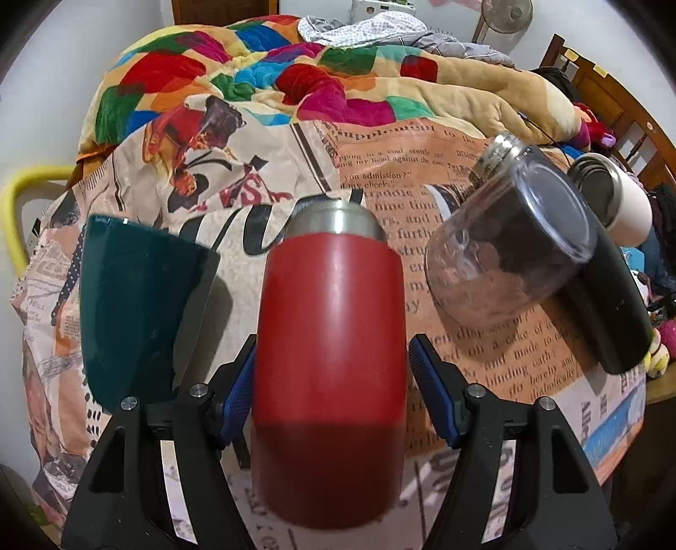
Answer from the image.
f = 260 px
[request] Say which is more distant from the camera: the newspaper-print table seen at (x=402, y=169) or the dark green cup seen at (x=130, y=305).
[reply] the newspaper-print table
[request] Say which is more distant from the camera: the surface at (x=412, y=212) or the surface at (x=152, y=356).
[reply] the surface at (x=412, y=212)
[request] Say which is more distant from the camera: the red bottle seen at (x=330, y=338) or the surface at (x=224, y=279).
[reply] the surface at (x=224, y=279)
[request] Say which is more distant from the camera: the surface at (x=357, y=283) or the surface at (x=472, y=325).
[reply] the surface at (x=472, y=325)
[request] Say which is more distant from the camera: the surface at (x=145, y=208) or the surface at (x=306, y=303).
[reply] the surface at (x=145, y=208)
